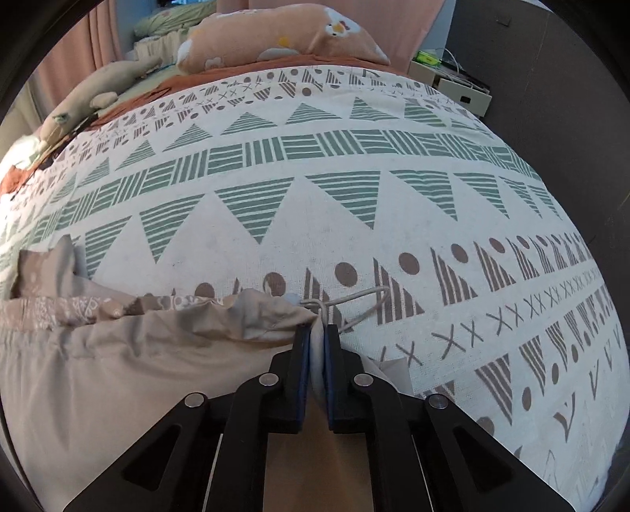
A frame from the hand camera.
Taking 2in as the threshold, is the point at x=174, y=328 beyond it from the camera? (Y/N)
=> Y
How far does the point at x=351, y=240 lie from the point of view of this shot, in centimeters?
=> about 16.4cm
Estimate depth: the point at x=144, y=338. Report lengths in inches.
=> about 4.2in
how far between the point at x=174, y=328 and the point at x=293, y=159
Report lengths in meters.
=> about 0.179m
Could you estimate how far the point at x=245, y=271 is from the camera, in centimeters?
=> about 14.7cm
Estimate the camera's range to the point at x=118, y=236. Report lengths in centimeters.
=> about 15.7cm
